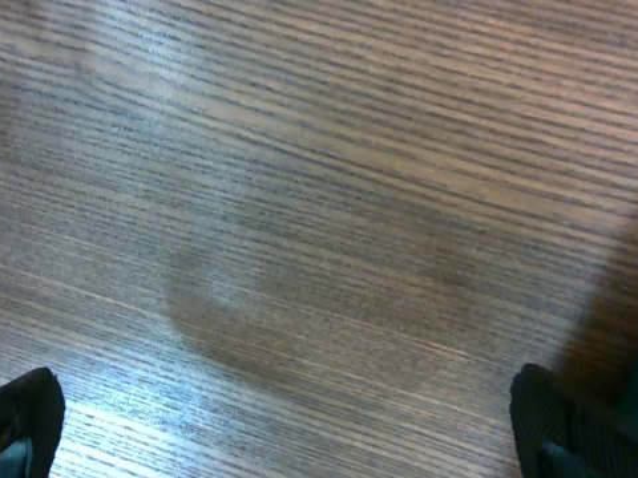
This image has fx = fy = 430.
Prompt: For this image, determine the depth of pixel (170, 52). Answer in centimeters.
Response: It's about 12cm away.

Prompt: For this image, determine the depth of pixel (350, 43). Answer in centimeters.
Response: It's about 12cm away.

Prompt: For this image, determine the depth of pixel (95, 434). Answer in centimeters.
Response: It's about 13cm away.

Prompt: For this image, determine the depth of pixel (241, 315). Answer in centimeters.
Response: It's about 12cm away.

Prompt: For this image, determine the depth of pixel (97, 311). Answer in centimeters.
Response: It's about 13cm away.

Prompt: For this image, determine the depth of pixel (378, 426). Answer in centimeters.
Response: It's about 12cm away.

